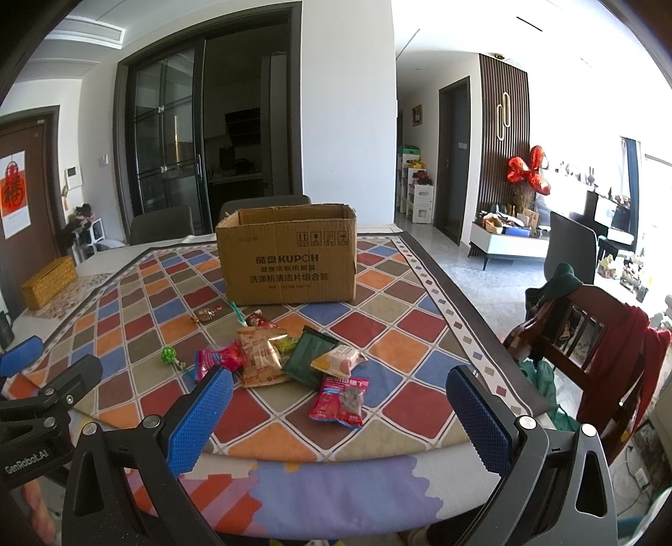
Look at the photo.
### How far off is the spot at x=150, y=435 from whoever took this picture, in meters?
~0.053 m

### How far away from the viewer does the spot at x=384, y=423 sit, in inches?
~9.7 in

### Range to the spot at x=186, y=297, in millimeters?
~487 mm

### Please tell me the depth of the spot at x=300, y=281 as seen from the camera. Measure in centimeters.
~43.4 cm

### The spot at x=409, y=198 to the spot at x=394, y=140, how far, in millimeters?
~2448 mm

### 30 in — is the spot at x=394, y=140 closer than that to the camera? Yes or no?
No

